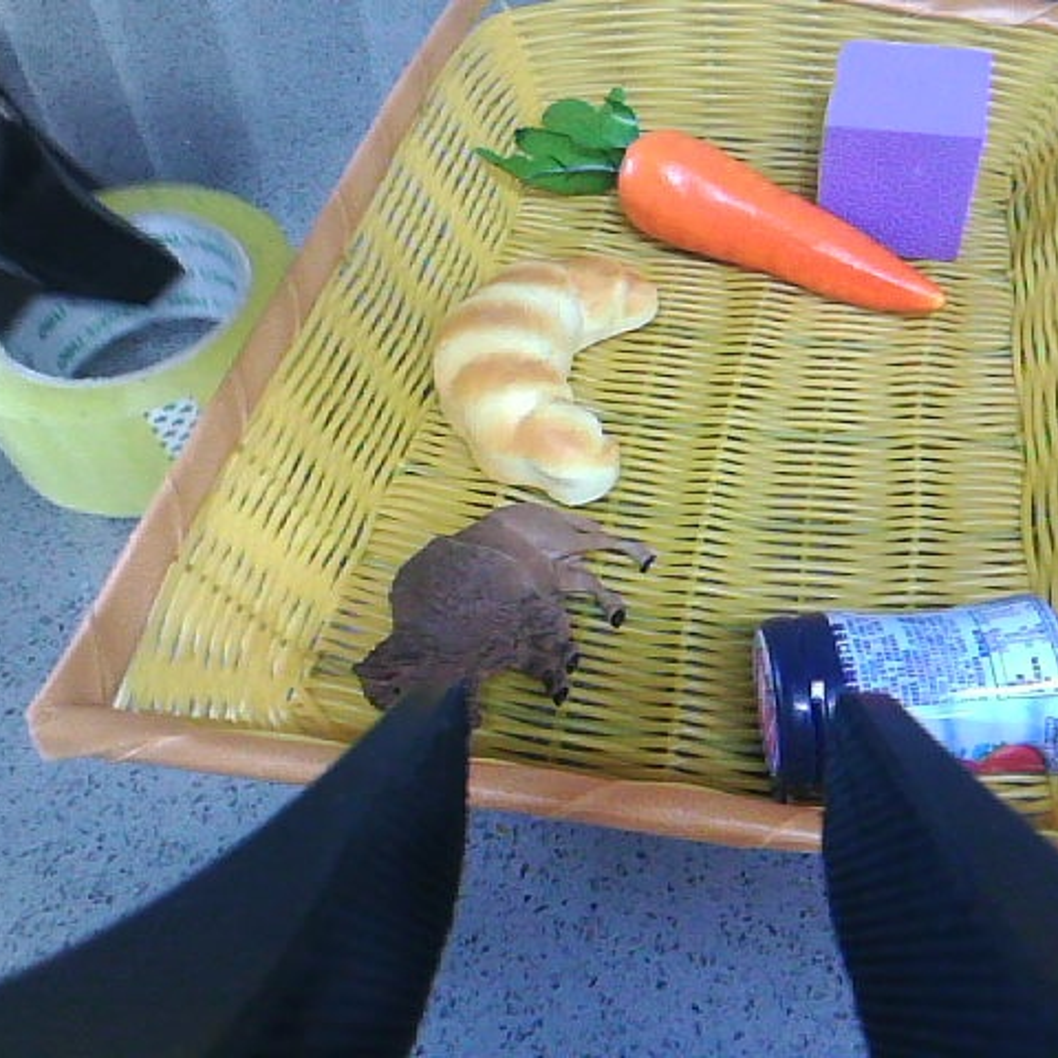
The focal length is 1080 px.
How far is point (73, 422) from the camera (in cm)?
34.8
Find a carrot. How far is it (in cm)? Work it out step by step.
Location: (688, 192)
Edges: (543, 123), (944, 296)
Size in the image = sqrt((944 - 543)^2 + (296 - 123)^2) = 437 px
Real size: about 17.8 cm
Depth = focal length * real size / size in the image = 1080 * 17.8 / 437 = 44.0 cm
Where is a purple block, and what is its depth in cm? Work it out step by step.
Location: (909, 104)
Edges: (891, 245), (916, 44)
Size in the image = sqrt((916 - 891)^2 + (245 - 44)^2) = 203 px
Real size: about 7.9 cm
Depth = focal length * real size / size in the image = 1080 * 7.9 / 203 = 42.0 cm
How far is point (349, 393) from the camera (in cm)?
35.8
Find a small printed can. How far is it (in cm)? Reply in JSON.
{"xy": [981, 673], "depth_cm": 28.1}
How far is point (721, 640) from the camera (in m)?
0.339
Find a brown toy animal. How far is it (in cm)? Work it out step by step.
Location: (477, 596)
Edges: (397, 574), (577, 656)
Size in the image = sqrt((577 - 397)^2 + (656 - 574)^2) = 198 px
Real size: about 5.9 cm
Depth = focal length * real size / size in the image = 1080 * 5.9 / 198 = 32.2 cm
